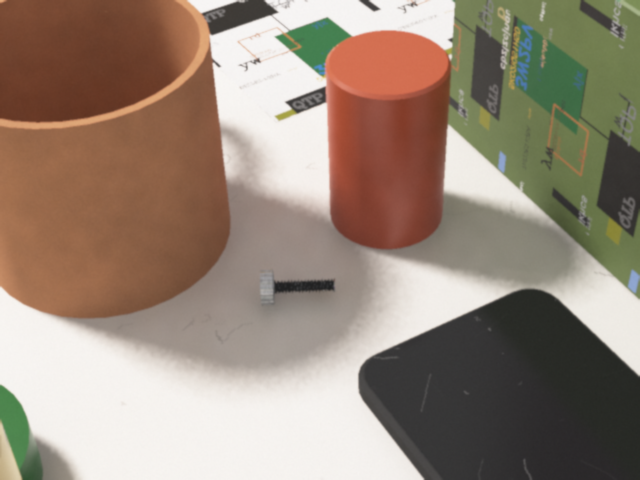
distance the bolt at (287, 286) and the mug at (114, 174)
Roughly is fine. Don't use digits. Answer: seventy-two millimetres
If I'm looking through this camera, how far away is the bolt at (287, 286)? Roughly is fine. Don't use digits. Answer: three hundred sixty-three millimetres
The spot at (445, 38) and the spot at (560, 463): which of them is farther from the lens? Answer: the spot at (445, 38)
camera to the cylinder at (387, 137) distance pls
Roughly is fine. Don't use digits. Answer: three hundred fifty-one millimetres
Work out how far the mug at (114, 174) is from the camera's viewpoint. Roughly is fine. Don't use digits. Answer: three hundred twenty-seven millimetres
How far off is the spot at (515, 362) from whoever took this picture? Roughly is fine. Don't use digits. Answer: three hundred thirty-three millimetres
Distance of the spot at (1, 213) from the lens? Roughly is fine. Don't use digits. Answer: three hundred forty-one millimetres
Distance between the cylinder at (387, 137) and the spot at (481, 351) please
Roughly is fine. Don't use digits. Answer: seventy-six millimetres
